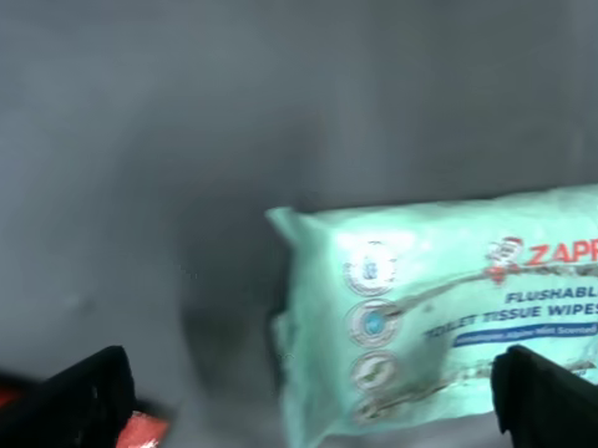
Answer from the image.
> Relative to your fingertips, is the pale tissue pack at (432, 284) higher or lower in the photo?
higher
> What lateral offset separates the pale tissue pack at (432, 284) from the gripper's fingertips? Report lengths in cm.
right: 3.1 cm
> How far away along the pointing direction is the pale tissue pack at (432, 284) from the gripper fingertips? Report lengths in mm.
19 mm
